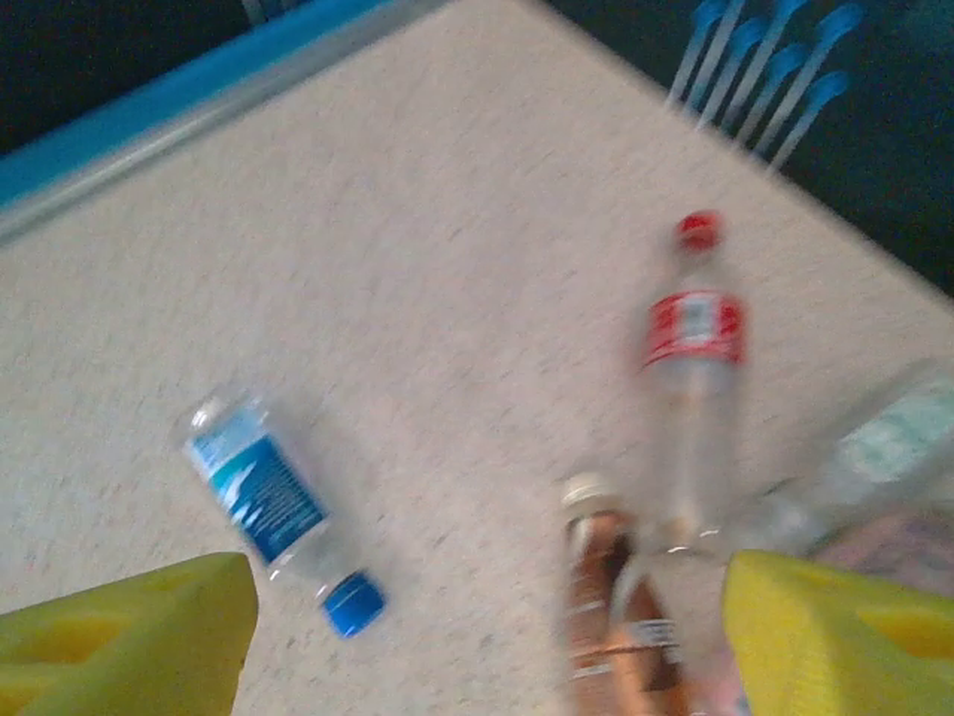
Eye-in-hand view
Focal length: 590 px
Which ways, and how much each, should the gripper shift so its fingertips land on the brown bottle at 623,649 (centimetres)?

7.0 to the right, 18.3 down, 12.8 forward

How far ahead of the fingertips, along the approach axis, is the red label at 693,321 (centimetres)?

27.0

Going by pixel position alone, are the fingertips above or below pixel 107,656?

above

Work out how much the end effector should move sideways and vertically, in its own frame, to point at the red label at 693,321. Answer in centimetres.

13.1 to the right, 6.5 down

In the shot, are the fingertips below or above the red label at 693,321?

below

